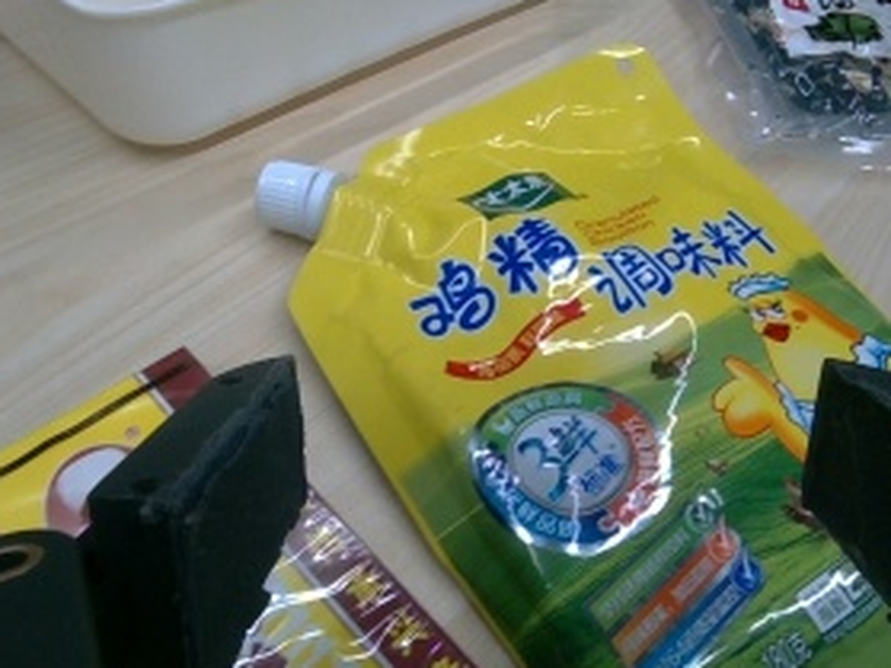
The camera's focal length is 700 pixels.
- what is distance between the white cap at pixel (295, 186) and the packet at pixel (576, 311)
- 86 millimeters
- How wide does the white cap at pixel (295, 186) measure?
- 20 millimeters
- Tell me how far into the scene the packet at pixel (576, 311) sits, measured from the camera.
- 175 millimeters
